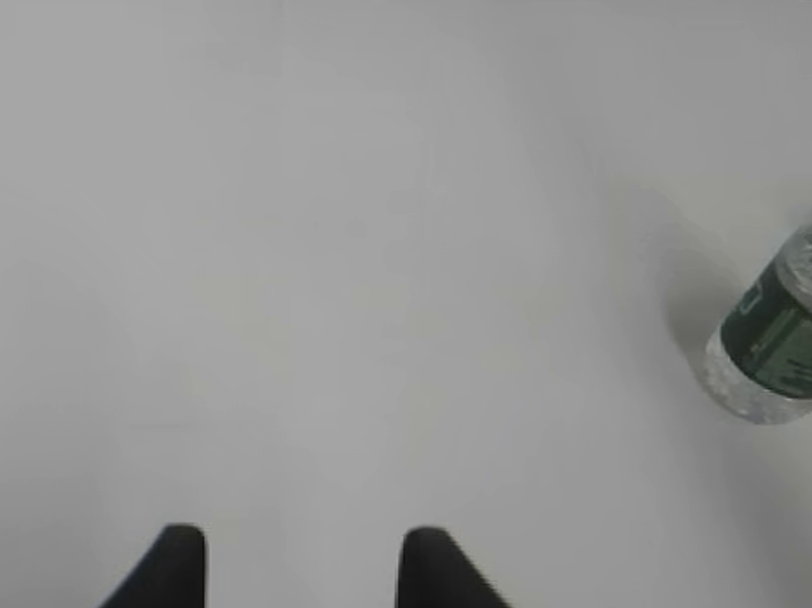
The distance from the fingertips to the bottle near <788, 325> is 353mm.
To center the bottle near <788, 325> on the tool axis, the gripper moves 220mm to the right and 62mm down.
